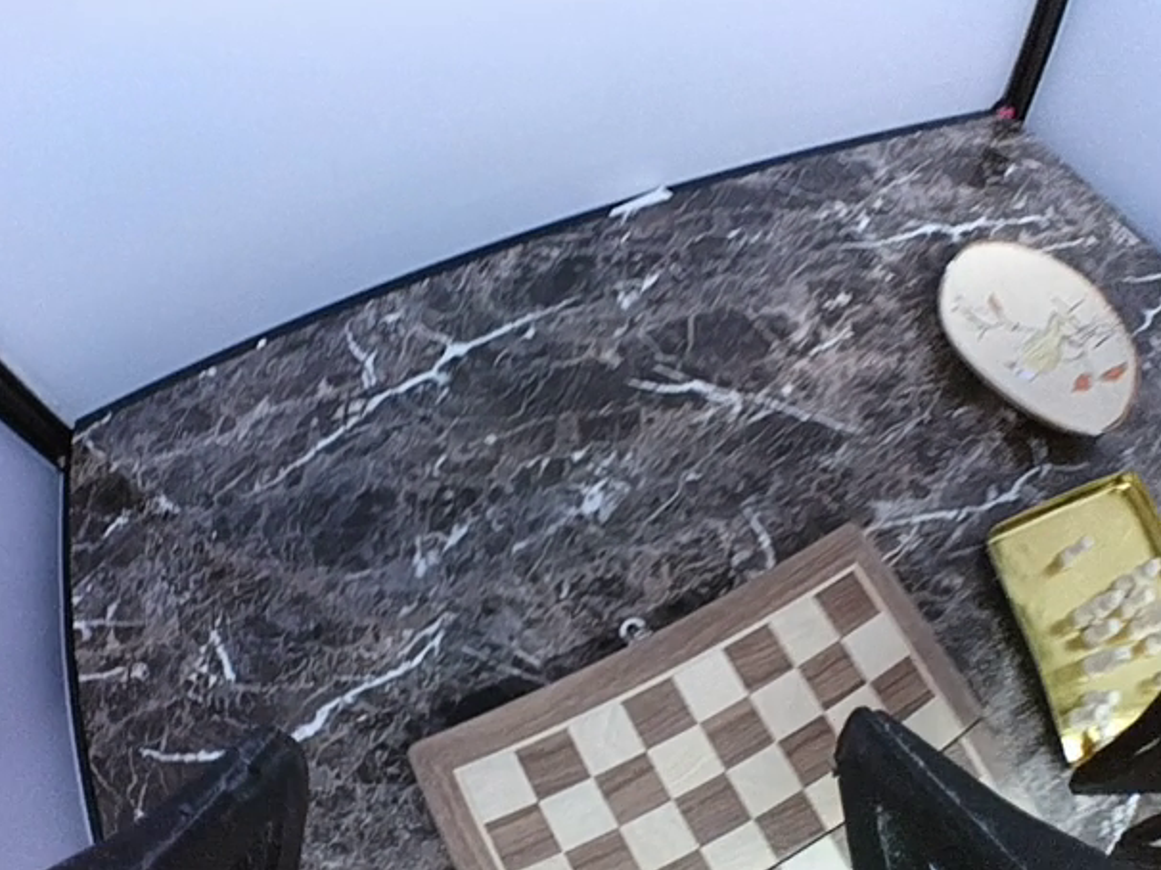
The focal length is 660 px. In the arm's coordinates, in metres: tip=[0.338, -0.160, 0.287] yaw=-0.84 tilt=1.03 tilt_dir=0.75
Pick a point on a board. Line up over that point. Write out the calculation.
Board: at (679, 757)
Where the gripper would land: (590, 805)
Gap right in the picture: about 0.046 m
Gap up in the picture: about 0.022 m
Picture right, in the arm's axes = (cos(yaw), sin(yaw)) = (cos(-0.84), sin(-0.84)) = (0.667, -0.745)
Picture up, in the arm's axes = (-sin(yaw), cos(yaw)) = (0.745, 0.667)
Move = gap right * picture right + gap up * picture up = 0.046 * (0.667, -0.745) + 0.022 * (0.745, 0.667) = (0.047, -0.020) m
New position = tip + move = (0.338, -0.160) + (0.047, -0.020) = (0.385, -0.180) m
Distance to move = sqrt(0.047^2 + (-0.020)^2) = 0.051 m
Lined up to begin with (within 0.02 m)? 0.051 >= 0.02, so no
